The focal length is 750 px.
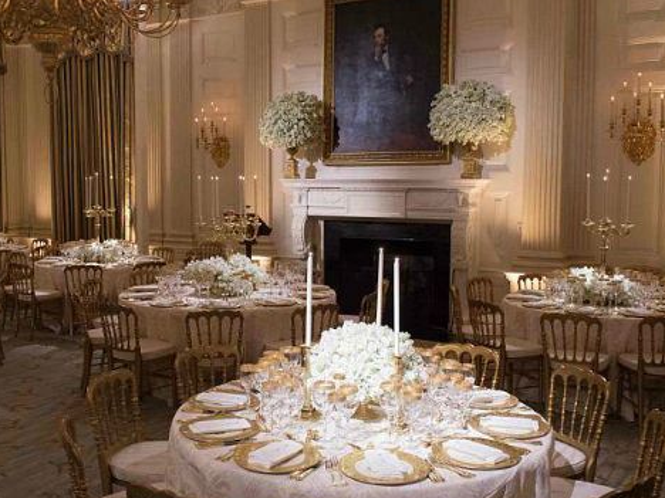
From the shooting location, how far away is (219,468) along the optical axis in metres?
2.87

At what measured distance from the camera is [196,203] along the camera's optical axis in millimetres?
10702

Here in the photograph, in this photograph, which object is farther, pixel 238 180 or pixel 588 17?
pixel 238 180

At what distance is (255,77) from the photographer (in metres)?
9.82

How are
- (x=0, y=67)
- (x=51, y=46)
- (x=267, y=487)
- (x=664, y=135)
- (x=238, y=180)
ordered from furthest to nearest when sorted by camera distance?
(x=0, y=67) > (x=238, y=180) > (x=664, y=135) > (x=51, y=46) > (x=267, y=487)

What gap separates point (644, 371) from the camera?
5.76 m

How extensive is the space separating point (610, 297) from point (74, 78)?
895cm

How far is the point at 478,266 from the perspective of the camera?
339 inches

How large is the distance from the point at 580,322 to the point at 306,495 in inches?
154

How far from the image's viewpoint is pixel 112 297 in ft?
29.0

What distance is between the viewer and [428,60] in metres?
8.71

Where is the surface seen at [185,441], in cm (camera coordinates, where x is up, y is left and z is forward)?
(-80, 61, 310)

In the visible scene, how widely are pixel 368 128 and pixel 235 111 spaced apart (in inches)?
89.3

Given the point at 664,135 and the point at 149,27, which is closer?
the point at 664,135

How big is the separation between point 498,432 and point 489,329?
321cm

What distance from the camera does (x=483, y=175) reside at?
8.50 m

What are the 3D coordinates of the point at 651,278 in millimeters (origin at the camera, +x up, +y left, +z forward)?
(-270, -2920, 7268)

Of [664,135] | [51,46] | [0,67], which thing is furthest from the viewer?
[0,67]

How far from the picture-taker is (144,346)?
6.16 m

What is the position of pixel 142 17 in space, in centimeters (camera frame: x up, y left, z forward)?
(187, 153, 592)

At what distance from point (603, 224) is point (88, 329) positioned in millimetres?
4787

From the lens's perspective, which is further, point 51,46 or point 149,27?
point 149,27

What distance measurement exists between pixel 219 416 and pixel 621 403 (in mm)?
3982
